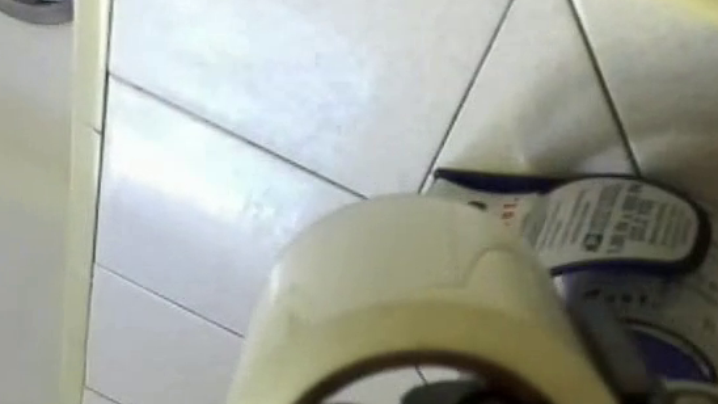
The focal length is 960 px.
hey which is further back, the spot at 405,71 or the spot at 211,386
The spot at 211,386
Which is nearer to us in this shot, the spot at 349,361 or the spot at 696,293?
The spot at 349,361
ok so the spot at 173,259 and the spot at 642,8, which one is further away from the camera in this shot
The spot at 173,259
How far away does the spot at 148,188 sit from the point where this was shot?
34.0 cm
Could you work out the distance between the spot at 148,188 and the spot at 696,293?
19.1 cm
